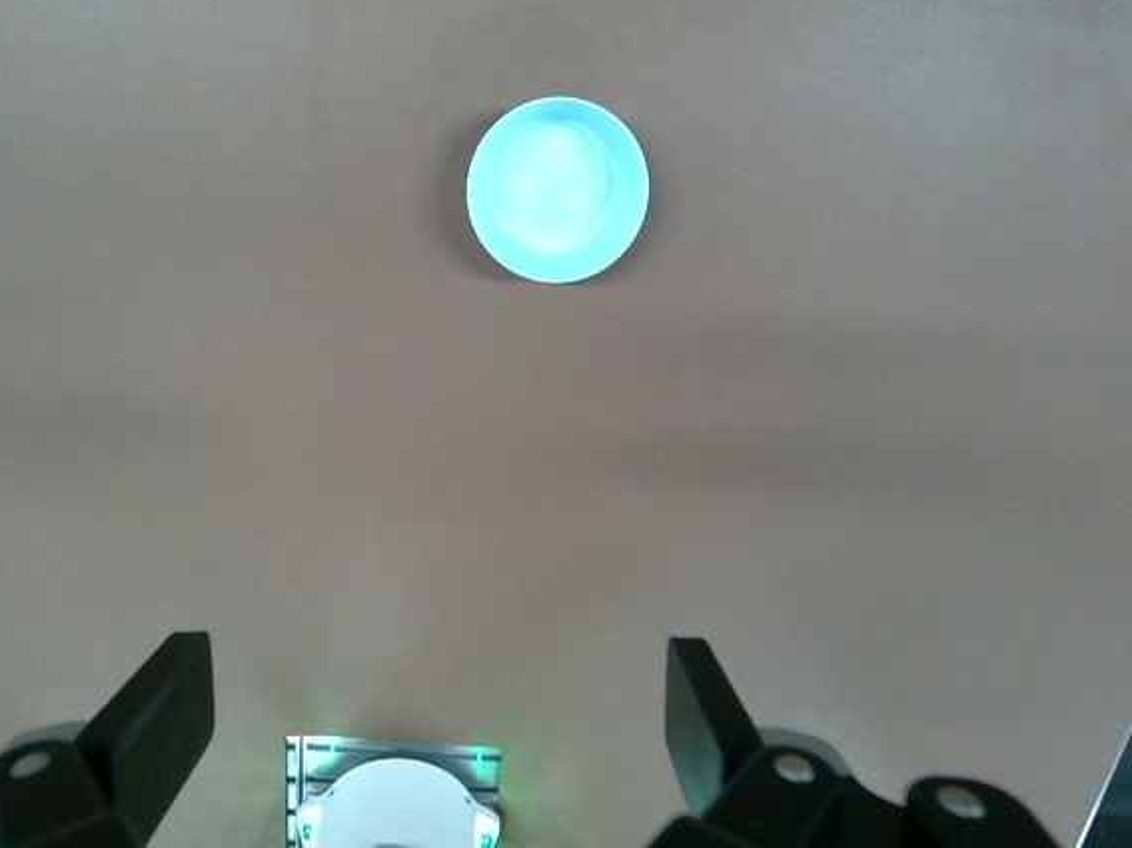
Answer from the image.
Please work out how wide the blue bowl is. (in centimeters) 12.0 centimeters
The blue bowl is how far from the camera? (in centimeters) 54.2 centimeters
